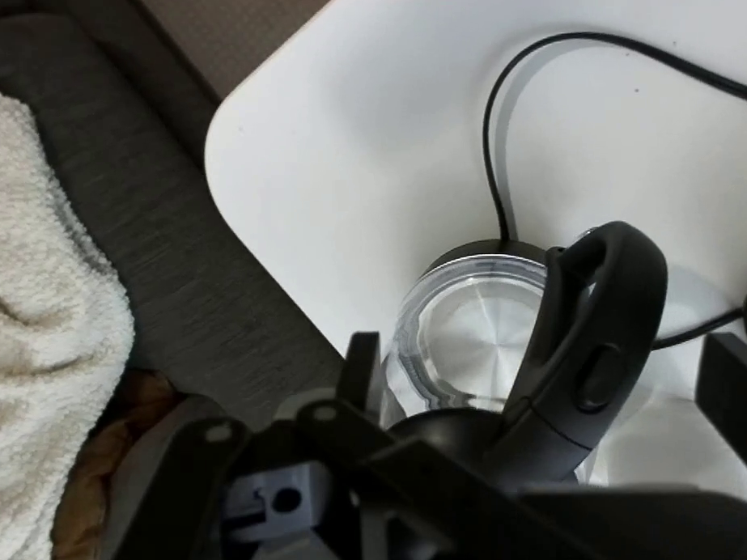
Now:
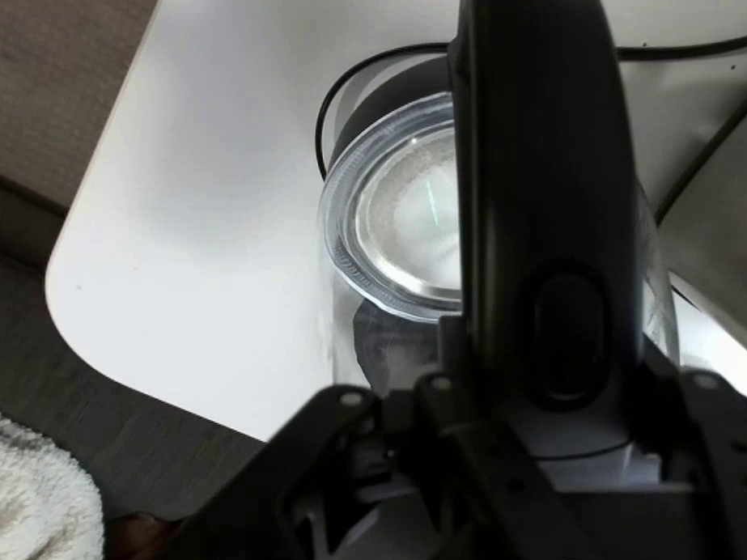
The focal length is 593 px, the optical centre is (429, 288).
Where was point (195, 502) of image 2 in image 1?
[209, 382]
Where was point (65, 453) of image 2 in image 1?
[123, 289]
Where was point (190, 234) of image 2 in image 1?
[353, 121]
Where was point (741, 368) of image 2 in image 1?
out of view
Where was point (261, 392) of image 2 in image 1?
[342, 288]
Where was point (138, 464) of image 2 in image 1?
[178, 326]
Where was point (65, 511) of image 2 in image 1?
[100, 340]
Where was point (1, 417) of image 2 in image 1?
[85, 233]
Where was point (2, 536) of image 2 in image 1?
[43, 335]
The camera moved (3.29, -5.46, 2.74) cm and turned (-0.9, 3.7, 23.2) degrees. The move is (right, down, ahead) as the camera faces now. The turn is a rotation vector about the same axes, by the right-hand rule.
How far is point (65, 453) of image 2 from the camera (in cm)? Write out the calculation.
Same point in image 1: (123, 289)
Lens distortion: small
With the camera's turn undone = (123, 289) rotated by (0.9, -3.7, -23.2) degrees = (99, 412)
Shift in y = 412 - 453 = -41 px
Pixels from centre = 412 - 288 = 124 px
Depth = (focal length * move down - pixels from centre * move ahead) / shift = (593 * (-5.46) - 124 * 2.74) / (-41) = (-3237.78 - 339.76) / (-41) = -3577.54 / (-41) = 87.3 cm
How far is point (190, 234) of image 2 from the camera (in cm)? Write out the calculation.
Same point in image 1: (353, 121)
Lens distortion: small
With the camera's turn undone = (353, 121) rotated by (0.9, -3.7, -23.2) degrees = (251, 161)
Shift in y = 161 - 234 = -73 px
Pixels from centre = 161 - 288 = -127 px
Depth = (focal length * move down - pixels from centre * move ahead) / shift = (593 * (-5.46) - (-127) * 2.74) / (-73) = (-3237.78 - (-347.98)) / (-73) = -2889.8 / (-73) = 39.6 cm
